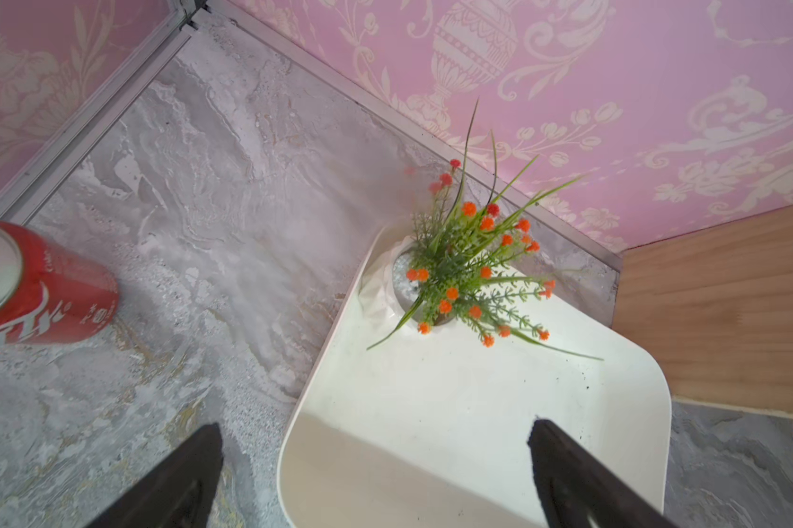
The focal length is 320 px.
Give the along-axis distance from the fingertip plane to the red cola can located at (10, 288). Use inches. No need to be exact. -> 3
Which way should I jog the tool to line it up with the red cola can located at (10, 288), left or right? -> left
